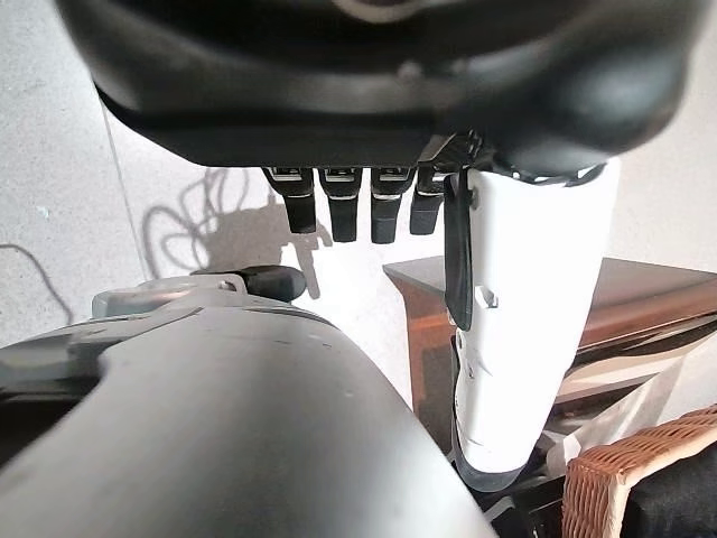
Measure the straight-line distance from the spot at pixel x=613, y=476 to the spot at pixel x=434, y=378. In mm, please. 369 mm
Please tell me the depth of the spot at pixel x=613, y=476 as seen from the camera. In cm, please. 29.1 cm
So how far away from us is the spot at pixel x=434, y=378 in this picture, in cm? 65.0 cm
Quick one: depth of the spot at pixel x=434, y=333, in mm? 645 mm
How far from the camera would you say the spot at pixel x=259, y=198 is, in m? 0.579 m
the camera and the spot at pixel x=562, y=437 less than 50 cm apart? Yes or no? no
